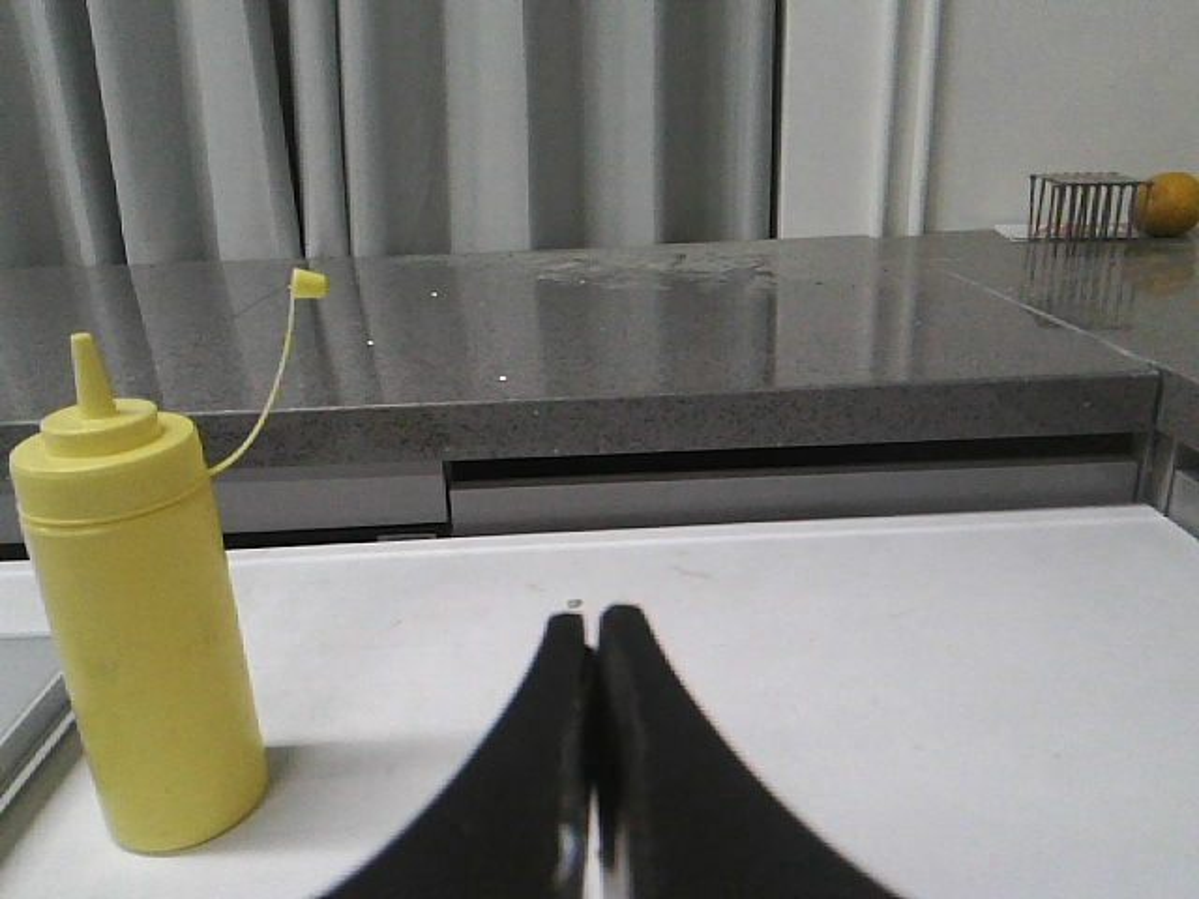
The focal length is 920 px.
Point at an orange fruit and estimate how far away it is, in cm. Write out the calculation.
Location: (1168, 206)
Endpoints: (1166, 173), (1166, 236)
Size in pixels = 236 − 173 = 63 px
Physical size ≈ 7.0 cm
Distance = focal length × physical size ÷ size in pixels = 920 × 7.0 ÷ 63 = 102.2 cm
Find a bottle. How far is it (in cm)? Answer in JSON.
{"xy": [115, 486], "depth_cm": 31.3}
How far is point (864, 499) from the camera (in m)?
0.623
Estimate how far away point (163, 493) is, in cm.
32.3
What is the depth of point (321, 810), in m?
0.383
